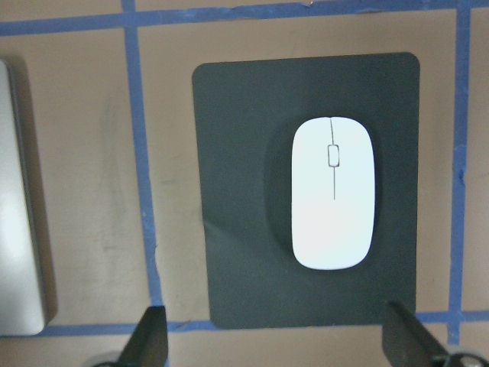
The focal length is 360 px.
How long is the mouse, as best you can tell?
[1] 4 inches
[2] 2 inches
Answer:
[1]
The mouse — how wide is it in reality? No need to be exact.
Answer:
2 inches
